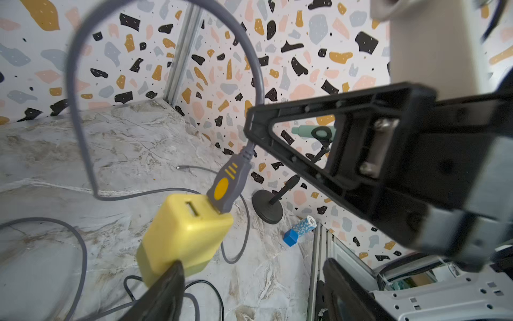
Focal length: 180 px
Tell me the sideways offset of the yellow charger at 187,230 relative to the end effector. Left by 0.030 m
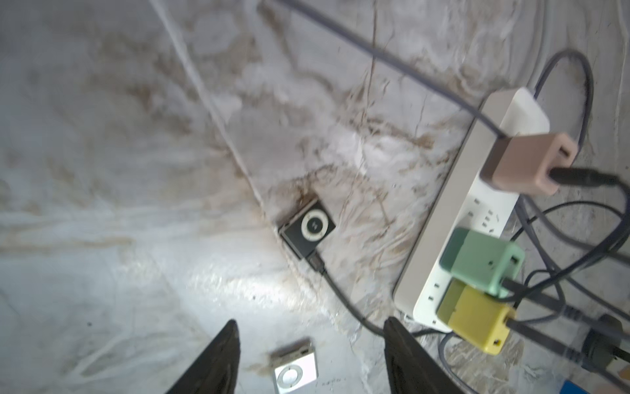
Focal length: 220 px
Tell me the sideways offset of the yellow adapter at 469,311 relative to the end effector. Right by 0.147 m
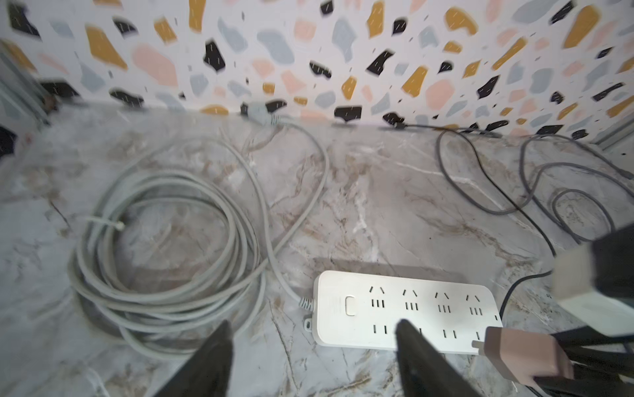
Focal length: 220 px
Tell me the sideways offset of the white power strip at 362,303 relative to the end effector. Right by 0.057 m
